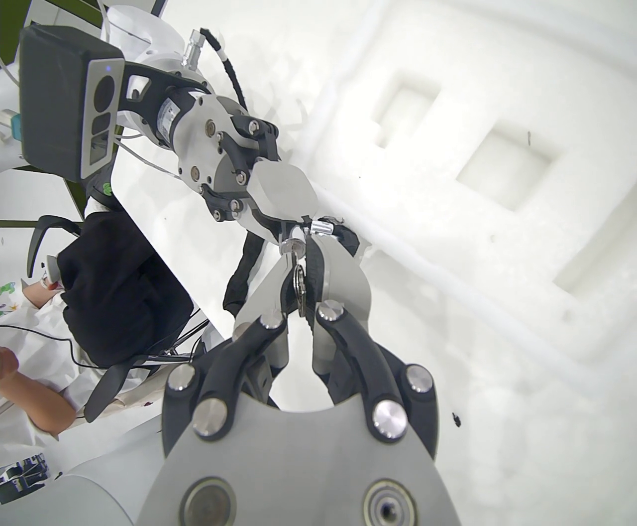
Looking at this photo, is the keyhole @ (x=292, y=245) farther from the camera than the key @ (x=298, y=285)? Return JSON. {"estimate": true}
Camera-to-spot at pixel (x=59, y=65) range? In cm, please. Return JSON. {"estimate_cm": 8.9}
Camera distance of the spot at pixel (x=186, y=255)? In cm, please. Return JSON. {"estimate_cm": 38.6}
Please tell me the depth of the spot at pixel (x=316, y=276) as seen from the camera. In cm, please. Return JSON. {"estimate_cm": 11.1}
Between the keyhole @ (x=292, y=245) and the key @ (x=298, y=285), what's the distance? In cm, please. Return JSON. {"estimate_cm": 4.3}
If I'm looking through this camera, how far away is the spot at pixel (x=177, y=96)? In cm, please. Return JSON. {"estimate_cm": 18.1}
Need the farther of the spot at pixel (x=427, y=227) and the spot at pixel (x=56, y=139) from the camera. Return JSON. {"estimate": "spot at pixel (x=427, y=227)"}
